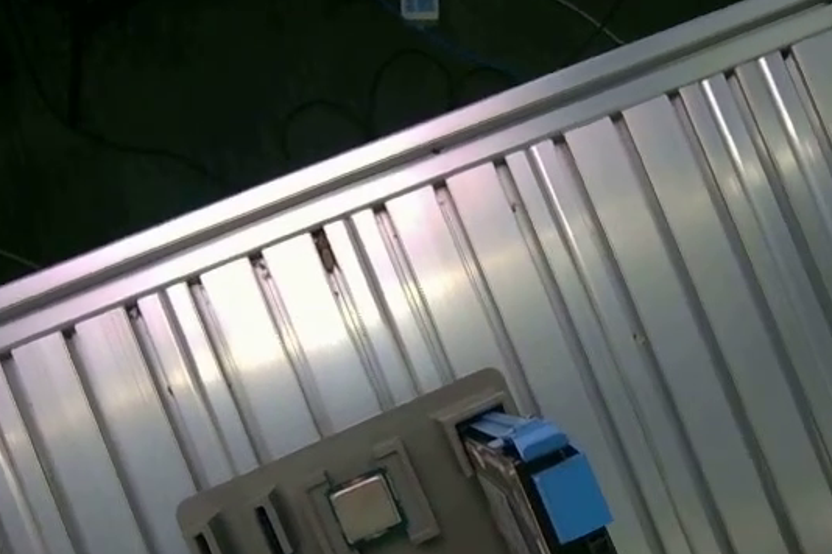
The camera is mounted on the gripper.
Operator: If the disk and the chip at (365, 508) exchange spots in this image, where does the disk sit relative to the chip at (365, 508), left or right? Format: JSON
Robot: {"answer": "left"}
Operator: If this image were mirrored left-to-right, would the chip at (365, 508) then be to the right or left of the disk? Format: JSON
Robot: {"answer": "right"}
Operator: Assuming identical actual sizes, which would cover more pixels: the chip at (365, 508) or the disk? Format: JSON
Robot: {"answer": "the disk"}
Operator: If depth keying removed only the more distant of the disk and the chip at (365, 508), would the chip at (365, 508) stay in the picture? Format: JSON
Robot: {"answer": "no"}
